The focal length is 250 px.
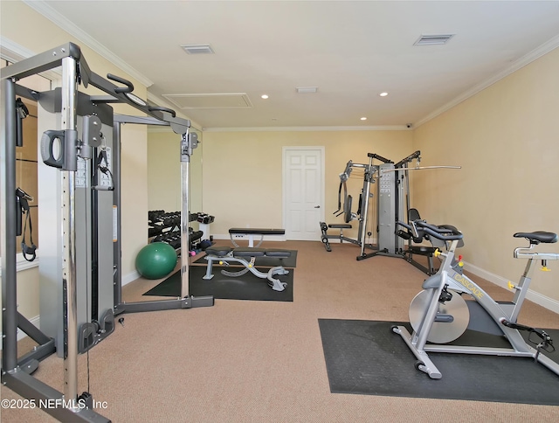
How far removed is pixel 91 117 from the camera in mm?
1072

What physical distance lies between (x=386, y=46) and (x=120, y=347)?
3595 millimetres

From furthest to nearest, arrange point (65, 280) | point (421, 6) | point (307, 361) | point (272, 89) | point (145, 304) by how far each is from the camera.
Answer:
1. point (272, 89)
2. point (145, 304)
3. point (421, 6)
4. point (307, 361)
5. point (65, 280)

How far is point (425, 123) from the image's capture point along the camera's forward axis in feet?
16.5

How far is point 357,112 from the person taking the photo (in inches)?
185

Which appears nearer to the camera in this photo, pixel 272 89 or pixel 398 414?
pixel 398 414

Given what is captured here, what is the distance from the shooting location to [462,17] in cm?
214

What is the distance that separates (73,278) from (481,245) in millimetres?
4384

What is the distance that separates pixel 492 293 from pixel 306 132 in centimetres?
447

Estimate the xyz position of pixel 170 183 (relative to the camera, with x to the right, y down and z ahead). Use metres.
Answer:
(-2.28, -0.58, 5.23)

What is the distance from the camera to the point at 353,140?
18.9 ft

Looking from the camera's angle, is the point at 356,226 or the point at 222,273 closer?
the point at 222,273

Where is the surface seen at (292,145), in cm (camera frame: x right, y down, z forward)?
(30, -156, 590)

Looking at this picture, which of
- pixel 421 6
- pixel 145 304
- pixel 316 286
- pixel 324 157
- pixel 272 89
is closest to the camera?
pixel 421 6

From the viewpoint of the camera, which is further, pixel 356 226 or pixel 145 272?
pixel 356 226

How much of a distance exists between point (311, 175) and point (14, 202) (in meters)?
5.13

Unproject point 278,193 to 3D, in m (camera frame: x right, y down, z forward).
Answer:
(-0.03, -0.43, 5.97)

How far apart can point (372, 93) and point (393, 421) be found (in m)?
3.89

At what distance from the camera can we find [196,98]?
4.02 metres

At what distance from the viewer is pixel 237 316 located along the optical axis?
2.30m

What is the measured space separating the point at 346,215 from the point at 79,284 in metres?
4.38

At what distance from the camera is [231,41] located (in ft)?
8.15

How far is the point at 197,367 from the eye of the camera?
1.62 meters
